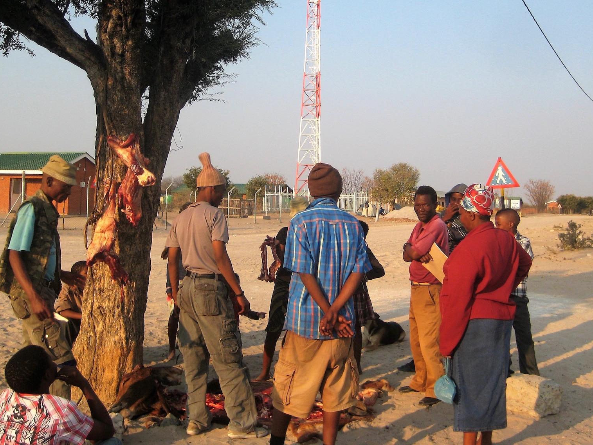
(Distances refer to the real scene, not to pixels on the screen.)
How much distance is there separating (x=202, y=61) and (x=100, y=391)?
3461mm

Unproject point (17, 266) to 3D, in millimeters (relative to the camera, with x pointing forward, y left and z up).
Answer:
(3889, 1990, -314)

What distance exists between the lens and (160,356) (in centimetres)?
650

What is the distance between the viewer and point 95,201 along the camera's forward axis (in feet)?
15.6

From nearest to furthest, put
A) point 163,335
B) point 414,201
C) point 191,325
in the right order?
point 191,325 → point 414,201 → point 163,335

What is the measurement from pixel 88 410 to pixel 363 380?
111 inches

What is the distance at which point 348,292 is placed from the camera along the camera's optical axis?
3490mm

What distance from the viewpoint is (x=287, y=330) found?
3667 millimetres

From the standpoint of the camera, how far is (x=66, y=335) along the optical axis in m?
4.37

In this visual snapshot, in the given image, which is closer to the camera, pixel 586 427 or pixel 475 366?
pixel 475 366

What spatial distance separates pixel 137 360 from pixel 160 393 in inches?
17.3

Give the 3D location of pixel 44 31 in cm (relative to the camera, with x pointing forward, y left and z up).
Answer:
(478, 221, 167)

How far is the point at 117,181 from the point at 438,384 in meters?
3.01

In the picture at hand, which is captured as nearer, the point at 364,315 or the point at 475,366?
the point at 475,366

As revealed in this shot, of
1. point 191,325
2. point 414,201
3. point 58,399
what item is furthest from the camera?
point 414,201

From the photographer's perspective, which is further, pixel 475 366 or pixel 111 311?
pixel 111 311

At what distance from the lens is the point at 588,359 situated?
702 cm

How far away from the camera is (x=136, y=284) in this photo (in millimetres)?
4897

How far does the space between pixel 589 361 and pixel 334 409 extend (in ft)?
15.8

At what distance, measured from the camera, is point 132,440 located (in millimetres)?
4153

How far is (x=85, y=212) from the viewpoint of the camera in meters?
38.1

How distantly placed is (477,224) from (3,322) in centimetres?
672

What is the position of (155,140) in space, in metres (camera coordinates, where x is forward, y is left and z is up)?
(5.11, 1.31, 0.77)
